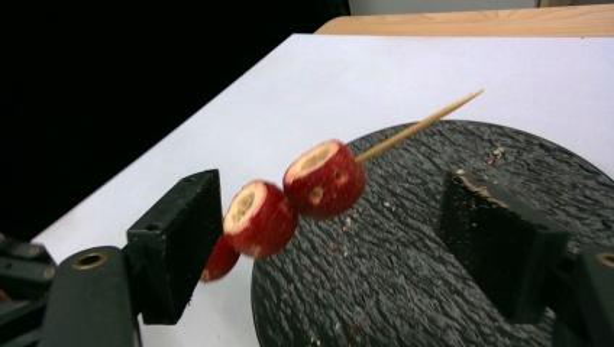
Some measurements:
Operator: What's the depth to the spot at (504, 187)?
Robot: About 18.8 centimetres.
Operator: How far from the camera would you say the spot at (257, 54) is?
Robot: Looks like 102.0 centimetres.
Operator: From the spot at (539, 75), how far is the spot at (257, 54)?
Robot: That's roughly 89.2 centimetres.
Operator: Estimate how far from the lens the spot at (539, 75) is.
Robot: It's 26.1 centimetres away.
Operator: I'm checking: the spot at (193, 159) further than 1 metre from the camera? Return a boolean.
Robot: False
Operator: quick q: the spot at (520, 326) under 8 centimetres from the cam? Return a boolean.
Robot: False
